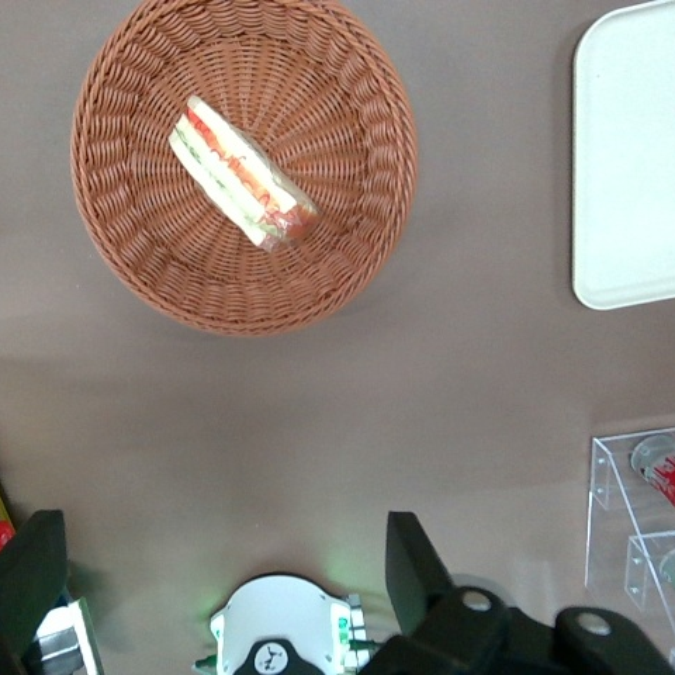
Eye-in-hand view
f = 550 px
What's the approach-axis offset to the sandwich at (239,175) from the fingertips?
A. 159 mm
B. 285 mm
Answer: B. 285 mm
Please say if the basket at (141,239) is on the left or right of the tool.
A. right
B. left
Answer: B. left
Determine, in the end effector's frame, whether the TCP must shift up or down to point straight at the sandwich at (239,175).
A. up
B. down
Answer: A. up
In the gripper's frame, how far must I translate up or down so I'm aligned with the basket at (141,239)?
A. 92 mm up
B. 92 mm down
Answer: A. 92 mm up
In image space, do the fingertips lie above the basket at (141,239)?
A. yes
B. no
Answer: B. no
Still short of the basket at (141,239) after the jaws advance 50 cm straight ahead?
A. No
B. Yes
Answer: A. No
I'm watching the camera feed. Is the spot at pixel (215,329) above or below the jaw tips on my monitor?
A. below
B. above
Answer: B. above
